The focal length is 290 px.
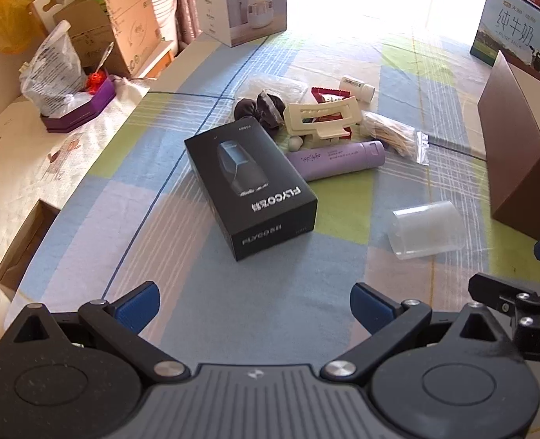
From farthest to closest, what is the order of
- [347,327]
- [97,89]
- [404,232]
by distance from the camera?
[97,89] > [404,232] > [347,327]

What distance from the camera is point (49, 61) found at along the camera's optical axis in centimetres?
68.0

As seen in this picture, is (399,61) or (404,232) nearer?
(404,232)

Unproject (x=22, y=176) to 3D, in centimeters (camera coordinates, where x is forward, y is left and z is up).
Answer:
(68.9, 79.8, 13.6)

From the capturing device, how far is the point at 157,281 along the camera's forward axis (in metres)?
0.242

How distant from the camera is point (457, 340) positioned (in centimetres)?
6.4

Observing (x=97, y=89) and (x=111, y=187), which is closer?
(x=111, y=187)

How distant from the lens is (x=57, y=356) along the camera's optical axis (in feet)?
0.174

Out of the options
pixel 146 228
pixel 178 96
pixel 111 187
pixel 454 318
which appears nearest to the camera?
pixel 454 318

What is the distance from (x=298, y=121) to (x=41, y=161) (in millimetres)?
873

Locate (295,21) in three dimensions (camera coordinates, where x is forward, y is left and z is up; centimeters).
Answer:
(51.6, -5.9, 41.8)

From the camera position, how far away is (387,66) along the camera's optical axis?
16.65 inches

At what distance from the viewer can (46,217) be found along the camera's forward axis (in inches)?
19.34

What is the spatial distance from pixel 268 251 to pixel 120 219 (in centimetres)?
15.8

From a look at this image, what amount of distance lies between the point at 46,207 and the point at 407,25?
920mm

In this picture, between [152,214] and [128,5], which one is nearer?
[152,214]

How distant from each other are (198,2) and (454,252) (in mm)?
579

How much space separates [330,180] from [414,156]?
0.353ft

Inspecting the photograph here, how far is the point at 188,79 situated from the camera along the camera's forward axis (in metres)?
0.405

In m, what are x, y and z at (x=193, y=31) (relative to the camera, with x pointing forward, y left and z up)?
(1.379, 0.426, 1.075)

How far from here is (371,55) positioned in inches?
17.42

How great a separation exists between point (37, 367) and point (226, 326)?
0.184 meters

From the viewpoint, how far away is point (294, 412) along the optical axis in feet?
0.156
